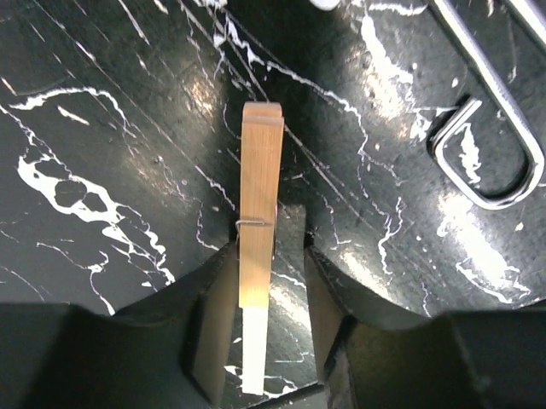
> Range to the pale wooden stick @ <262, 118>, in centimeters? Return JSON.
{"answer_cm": 10.5}
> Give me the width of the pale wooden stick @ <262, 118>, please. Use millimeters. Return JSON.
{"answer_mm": 13}
